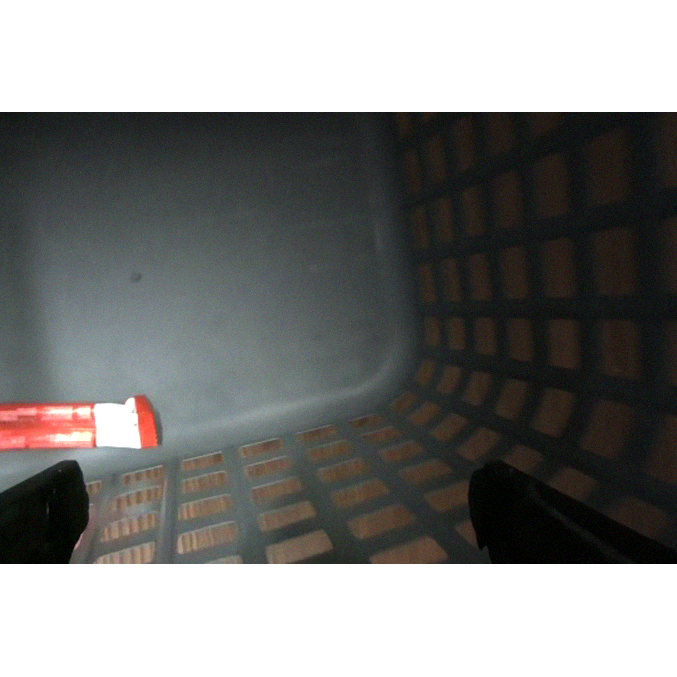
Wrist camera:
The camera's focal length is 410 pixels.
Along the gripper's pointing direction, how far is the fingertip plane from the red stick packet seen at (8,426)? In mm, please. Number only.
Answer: 118
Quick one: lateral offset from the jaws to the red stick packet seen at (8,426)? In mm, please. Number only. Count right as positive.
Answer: -161
